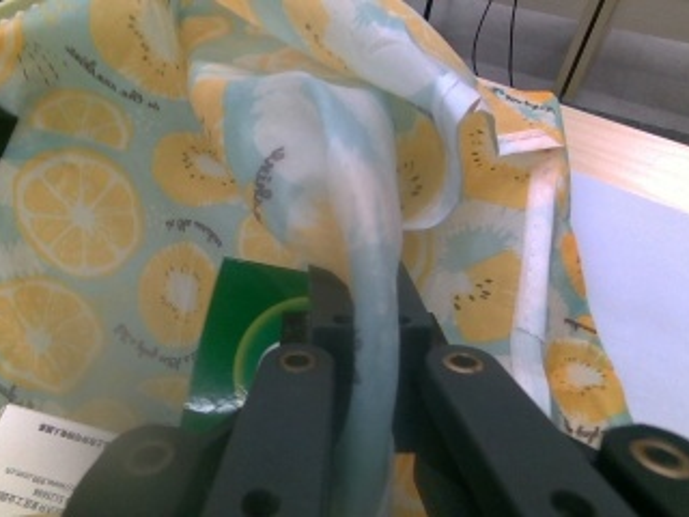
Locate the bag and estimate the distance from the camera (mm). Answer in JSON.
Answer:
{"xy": [358, 194], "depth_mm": 93}

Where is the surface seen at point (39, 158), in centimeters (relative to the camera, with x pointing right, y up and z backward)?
(-10.5, 3.5, -15.4)

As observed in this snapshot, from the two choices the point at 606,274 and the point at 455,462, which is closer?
the point at 455,462

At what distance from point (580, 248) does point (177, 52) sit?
0.875ft

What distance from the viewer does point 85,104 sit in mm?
150

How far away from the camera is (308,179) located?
0.324 ft

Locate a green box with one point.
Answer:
(231, 322)

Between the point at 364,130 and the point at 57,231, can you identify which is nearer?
the point at 364,130

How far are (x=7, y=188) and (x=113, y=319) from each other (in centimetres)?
5.9

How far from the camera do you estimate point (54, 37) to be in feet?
0.432

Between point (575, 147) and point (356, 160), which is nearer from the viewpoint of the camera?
point (356, 160)

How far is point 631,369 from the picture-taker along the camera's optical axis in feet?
0.847

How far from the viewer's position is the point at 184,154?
0.163 meters

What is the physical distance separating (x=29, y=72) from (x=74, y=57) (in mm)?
14

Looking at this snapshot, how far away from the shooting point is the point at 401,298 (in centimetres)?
8.9

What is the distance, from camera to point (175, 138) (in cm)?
16.2

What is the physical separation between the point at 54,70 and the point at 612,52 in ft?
6.073

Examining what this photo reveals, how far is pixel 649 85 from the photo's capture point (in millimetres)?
1503

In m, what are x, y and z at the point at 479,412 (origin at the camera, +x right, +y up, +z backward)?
(0.017, -0.020, -0.062)
